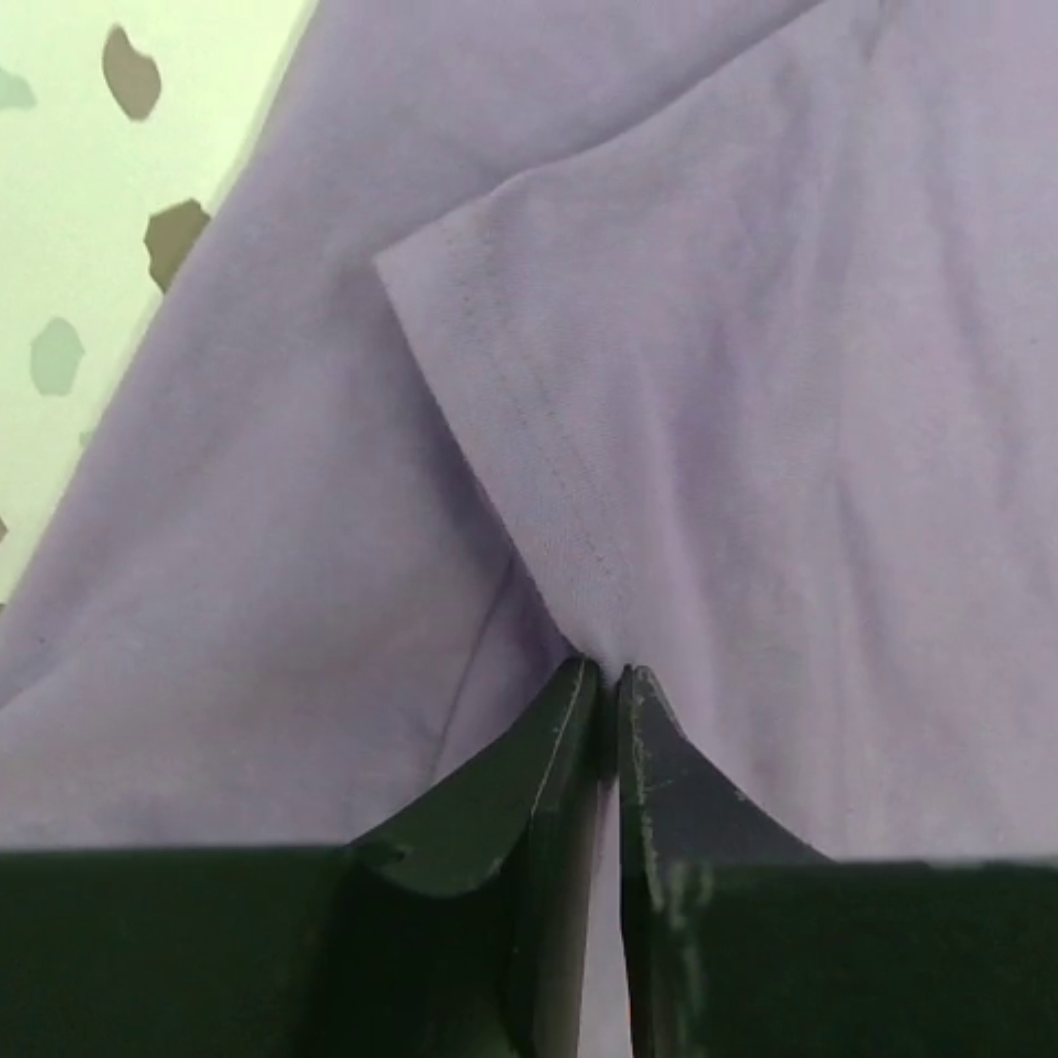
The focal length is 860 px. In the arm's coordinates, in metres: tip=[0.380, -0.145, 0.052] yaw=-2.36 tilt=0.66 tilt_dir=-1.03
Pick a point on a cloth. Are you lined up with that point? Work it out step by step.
Cloth: pixel (854, 364)
Going straight down, the gripper lands at: (591, 636)
Gap right in the image ~ 0.061 m
Gap up in the image ~ 0.053 m
Image right, in the arm's axes = (cos(yaw), sin(yaw)) = (cos(-2.36), sin(-2.36)) = (-0.710, -0.704)
Image up, in the arm's axes = (-sin(yaw), cos(yaw)) = (0.704, -0.710)
Move = gap right * image right + gap up * image up = 0.061 * (-0.710, -0.704) + 0.053 * (0.704, -0.710) = (-0.006, -0.081) m
Target = tip + move = (0.380, -0.145) + (-0.006, -0.081) = (0.374, -0.226) m
Length of the move = sqrt((-0.006)**2 + (-0.081)**2) = 0.081 m
Lined up (within 0.02 m)? 0.081 >= 0.02, so no
